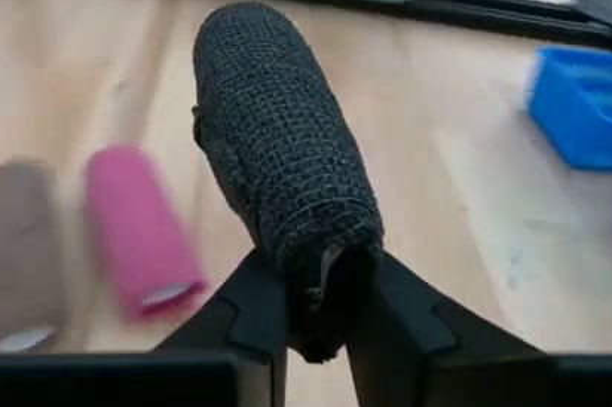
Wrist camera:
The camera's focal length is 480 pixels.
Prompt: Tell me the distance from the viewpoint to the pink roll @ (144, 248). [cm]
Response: 24.2cm.

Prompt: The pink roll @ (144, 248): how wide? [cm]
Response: 4.6cm.

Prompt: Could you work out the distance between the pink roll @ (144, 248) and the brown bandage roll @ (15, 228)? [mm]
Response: 63mm.

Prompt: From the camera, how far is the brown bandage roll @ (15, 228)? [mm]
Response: 231mm.

